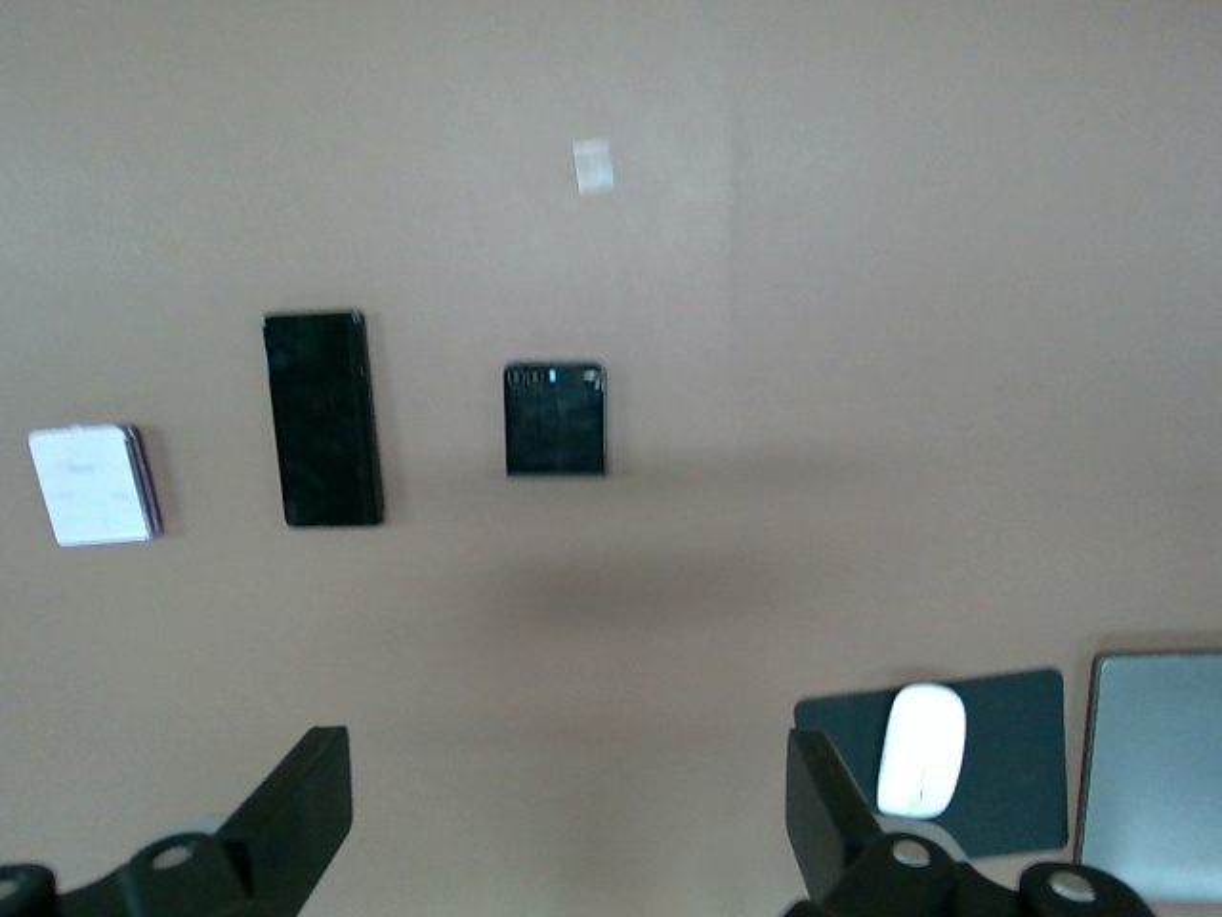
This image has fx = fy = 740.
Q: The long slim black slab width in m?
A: About 0.08 m.
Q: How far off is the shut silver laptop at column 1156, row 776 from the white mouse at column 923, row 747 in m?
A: It's about 0.18 m.
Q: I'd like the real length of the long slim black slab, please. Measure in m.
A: Around 0.16 m long.
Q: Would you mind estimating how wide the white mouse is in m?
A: Somewhere near 0.06 m.
